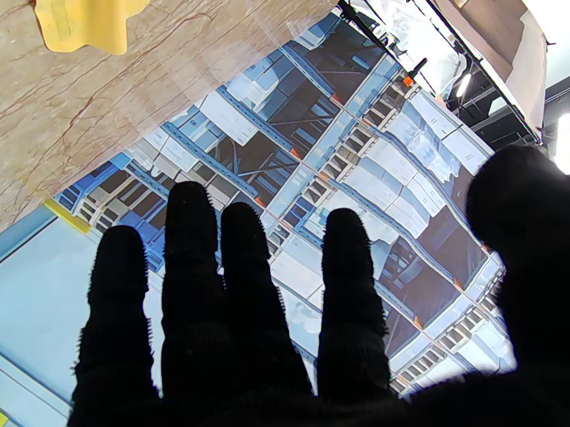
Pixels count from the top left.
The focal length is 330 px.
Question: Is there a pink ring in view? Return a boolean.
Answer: false

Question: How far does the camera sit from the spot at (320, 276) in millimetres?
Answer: ~553 millimetres

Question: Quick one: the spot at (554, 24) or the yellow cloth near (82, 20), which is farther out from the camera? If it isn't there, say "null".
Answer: the spot at (554, 24)

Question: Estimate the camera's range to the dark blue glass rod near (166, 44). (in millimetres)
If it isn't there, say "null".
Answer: null

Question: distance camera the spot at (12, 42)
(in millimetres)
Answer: ~188 millimetres

